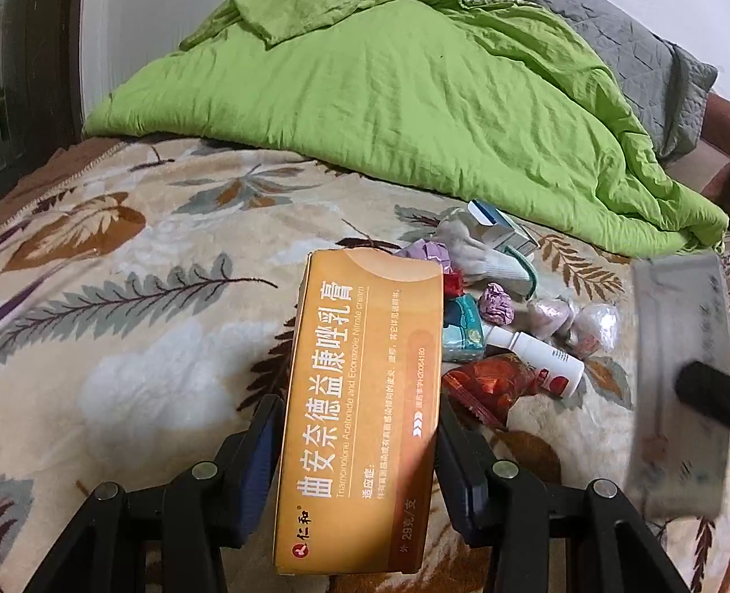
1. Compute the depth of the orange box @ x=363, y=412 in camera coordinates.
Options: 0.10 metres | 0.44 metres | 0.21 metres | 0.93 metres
0.10 metres
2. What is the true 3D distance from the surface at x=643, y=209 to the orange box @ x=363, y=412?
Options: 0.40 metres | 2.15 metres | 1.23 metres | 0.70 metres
0.70 metres
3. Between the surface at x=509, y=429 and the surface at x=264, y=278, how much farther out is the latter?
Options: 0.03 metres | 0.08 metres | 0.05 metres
0.05 metres
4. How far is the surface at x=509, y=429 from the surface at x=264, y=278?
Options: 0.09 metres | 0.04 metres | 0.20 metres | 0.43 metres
0.20 metres
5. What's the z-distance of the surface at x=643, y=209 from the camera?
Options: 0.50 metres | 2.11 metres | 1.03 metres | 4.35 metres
0.50 metres
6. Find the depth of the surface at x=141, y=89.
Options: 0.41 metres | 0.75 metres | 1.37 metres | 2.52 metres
0.41 metres
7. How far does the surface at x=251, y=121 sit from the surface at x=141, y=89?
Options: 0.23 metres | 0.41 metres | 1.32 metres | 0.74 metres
0.23 metres
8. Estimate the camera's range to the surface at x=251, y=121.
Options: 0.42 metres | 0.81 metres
0.42 metres
